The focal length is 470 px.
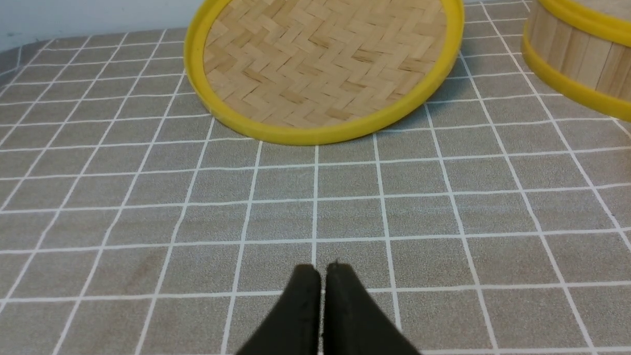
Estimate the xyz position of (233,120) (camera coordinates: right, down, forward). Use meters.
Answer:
(-0.071, -0.050, 0.406)

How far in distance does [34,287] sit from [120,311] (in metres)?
0.066

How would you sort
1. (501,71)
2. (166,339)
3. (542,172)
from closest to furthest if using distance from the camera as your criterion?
(166,339) < (542,172) < (501,71)

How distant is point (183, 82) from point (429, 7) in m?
0.256

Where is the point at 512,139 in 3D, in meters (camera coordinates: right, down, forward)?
(0.156, -0.030, 0.372)

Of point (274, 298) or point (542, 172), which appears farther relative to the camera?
point (542, 172)

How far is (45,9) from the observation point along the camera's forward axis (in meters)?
0.588

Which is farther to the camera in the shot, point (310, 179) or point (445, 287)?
point (310, 179)

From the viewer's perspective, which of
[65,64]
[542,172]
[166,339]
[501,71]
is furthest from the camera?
[65,64]

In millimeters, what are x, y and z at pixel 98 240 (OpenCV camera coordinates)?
(-150, 44, 323)

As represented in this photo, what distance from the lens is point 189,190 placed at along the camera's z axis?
0.356m

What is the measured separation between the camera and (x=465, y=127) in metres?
0.389

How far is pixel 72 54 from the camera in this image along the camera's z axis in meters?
0.561

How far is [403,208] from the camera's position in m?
0.324

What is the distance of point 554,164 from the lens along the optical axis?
13.62 inches

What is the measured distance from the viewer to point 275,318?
87mm

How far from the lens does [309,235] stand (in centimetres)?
31.2

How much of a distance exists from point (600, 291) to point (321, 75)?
0.944 feet

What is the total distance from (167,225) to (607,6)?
1.233 ft

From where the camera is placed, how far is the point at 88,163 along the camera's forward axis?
392 millimetres

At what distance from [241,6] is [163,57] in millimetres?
108

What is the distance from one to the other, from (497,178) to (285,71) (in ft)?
0.730

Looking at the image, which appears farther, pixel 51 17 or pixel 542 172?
pixel 51 17
